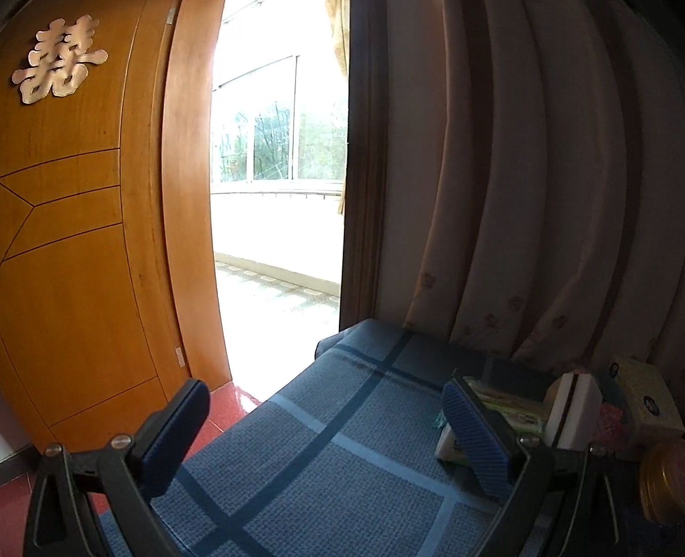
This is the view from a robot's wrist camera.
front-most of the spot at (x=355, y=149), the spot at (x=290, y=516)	spot at (x=290, y=516)
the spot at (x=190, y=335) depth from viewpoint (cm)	101.2
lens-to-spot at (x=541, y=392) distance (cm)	22.9
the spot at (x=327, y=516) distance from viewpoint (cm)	12.4
